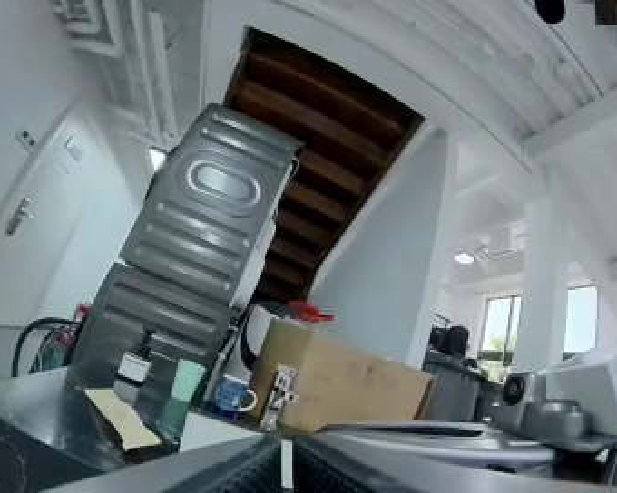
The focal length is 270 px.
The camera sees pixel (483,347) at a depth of 6.13 m.
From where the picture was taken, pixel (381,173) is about 2.01 m away.
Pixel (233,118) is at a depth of 1.18 m.
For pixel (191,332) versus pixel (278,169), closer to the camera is pixel (191,332).
